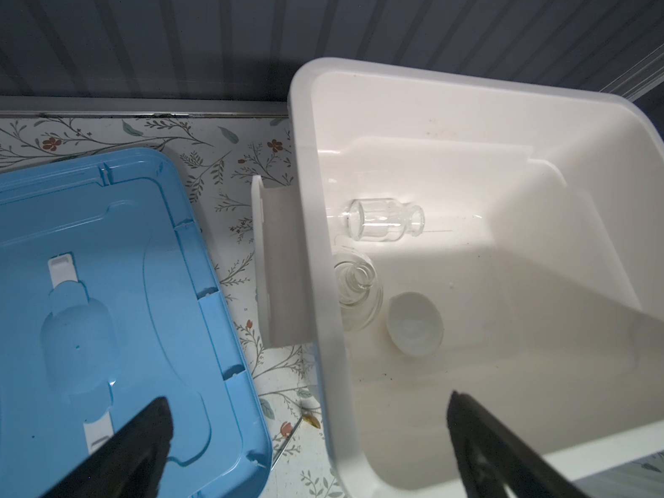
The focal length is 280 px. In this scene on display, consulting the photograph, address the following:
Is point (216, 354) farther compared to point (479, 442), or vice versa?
point (216, 354)

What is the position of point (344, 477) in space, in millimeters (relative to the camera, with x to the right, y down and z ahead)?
(5, 87, 116)

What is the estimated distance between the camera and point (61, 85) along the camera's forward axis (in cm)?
30.6

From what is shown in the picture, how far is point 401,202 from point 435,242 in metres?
0.072

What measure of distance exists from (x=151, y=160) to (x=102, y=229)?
3.34 inches

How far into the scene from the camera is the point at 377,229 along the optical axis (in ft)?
1.103

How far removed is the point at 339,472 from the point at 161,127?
36.1 centimetres

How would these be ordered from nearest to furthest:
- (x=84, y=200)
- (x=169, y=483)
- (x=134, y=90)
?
(x=169, y=483), (x=84, y=200), (x=134, y=90)

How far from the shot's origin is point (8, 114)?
0.905ft

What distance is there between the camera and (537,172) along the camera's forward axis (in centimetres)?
36.7

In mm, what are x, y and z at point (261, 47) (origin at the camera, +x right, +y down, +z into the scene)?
(-84, -223, 332)

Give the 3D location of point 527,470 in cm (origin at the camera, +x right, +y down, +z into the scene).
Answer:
(4.4, 4.6, 6.7)

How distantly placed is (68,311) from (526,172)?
508 mm

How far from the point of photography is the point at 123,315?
0.809 ft

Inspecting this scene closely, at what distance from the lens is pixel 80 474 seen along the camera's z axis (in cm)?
5.9

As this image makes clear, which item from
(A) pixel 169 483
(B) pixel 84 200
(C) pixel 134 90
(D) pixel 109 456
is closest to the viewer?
(D) pixel 109 456

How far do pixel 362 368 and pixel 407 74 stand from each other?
0.251 m

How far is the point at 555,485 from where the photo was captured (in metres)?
0.064

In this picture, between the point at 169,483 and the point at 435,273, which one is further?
the point at 435,273

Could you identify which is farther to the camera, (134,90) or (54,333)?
(134,90)

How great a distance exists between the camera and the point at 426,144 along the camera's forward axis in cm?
26.5

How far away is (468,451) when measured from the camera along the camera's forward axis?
0.286 feet

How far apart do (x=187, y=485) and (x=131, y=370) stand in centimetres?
10.0
